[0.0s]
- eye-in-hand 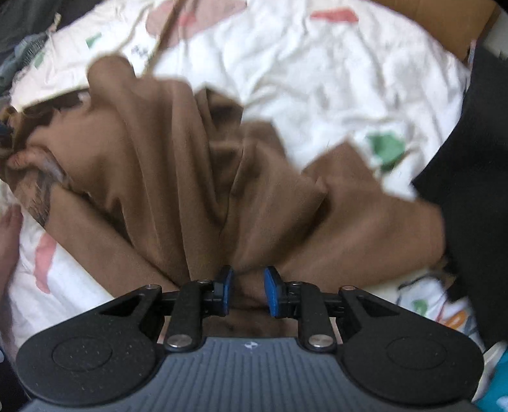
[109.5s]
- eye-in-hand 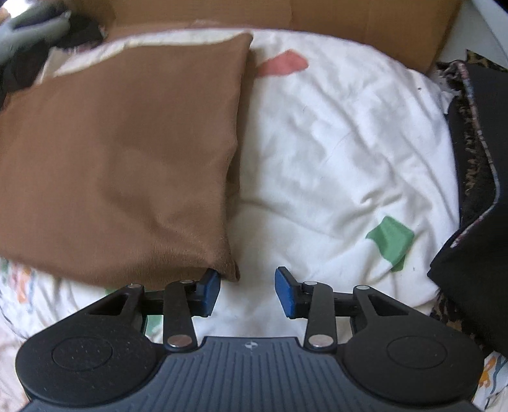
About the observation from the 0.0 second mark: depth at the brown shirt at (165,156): 16 cm.
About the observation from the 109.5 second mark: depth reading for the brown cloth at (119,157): 21 cm.
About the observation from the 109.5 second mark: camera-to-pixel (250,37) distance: 26 cm.
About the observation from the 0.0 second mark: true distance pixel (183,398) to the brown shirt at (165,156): 15 cm.
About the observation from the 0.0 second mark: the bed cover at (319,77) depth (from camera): 23 cm.
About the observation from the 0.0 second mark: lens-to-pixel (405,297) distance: 17 cm.
